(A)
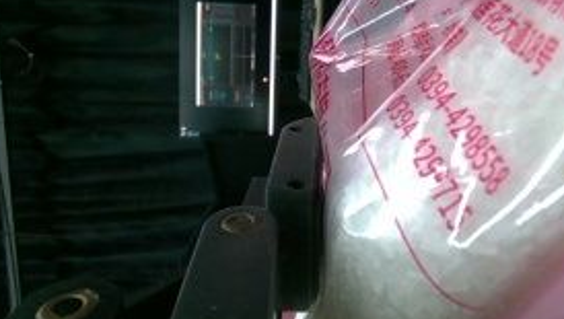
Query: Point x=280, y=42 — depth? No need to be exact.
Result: 6 feet.
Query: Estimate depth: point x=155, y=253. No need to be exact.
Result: 7 feet.
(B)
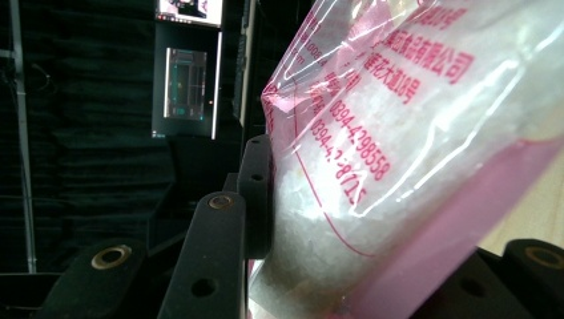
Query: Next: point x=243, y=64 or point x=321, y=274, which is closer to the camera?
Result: Point x=321, y=274.
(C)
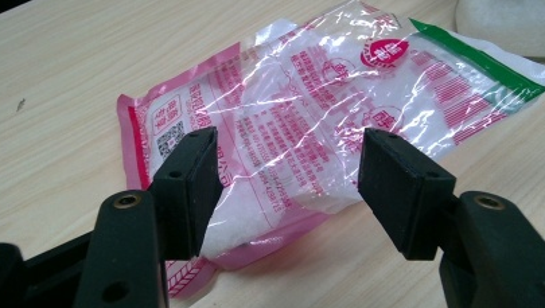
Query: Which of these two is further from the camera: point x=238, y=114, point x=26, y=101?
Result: Point x=26, y=101.
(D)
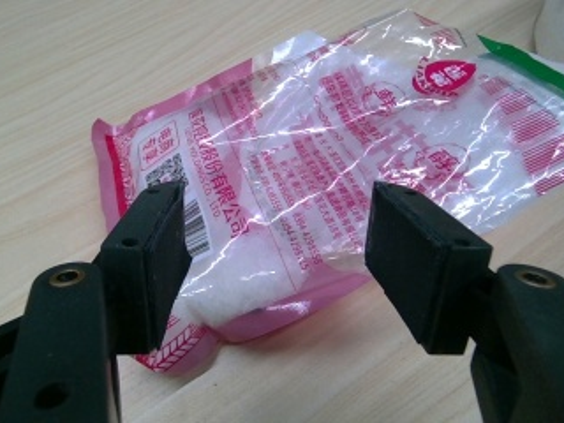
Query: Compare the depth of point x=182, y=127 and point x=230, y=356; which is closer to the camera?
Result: Point x=230, y=356.
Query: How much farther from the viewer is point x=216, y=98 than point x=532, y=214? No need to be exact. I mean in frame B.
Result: 5 feet.
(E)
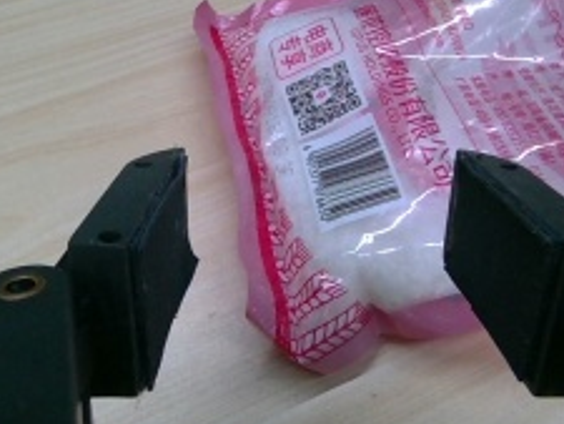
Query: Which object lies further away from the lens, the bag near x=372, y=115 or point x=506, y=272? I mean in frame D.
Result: The bag near x=372, y=115.
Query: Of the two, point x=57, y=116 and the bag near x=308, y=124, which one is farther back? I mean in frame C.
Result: Point x=57, y=116.
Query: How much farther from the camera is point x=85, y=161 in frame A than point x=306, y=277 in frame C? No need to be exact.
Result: 6 feet.
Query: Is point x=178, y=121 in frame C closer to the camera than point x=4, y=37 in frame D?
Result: Yes.
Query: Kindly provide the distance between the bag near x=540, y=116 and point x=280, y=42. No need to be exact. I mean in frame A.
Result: 6 feet.
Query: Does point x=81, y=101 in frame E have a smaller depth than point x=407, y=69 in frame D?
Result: No.
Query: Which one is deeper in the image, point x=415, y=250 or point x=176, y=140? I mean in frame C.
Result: Point x=176, y=140.
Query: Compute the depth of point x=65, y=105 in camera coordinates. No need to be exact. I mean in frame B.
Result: 5 feet.
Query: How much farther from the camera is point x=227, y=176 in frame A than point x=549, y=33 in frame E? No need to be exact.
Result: 5 feet.
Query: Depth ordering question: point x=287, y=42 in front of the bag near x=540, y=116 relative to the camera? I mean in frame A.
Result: No.
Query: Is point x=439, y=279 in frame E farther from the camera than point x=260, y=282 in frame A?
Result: Yes.
